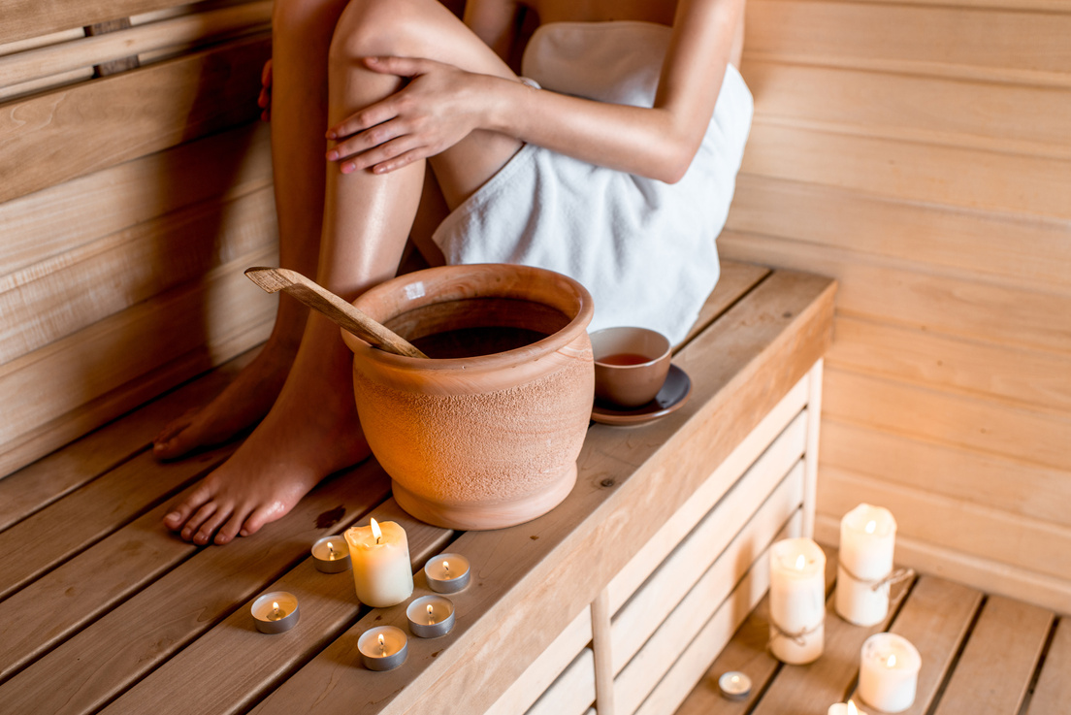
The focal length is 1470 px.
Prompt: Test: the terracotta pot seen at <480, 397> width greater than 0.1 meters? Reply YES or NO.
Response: YES

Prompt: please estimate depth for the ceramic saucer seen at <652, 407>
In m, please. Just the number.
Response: 1.46

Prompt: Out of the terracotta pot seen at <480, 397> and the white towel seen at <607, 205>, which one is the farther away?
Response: white towel

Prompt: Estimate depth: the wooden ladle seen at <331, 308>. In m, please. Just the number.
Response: 1.24

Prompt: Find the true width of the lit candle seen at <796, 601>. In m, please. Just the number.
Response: 0.06

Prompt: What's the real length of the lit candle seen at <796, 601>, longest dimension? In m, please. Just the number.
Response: 0.14

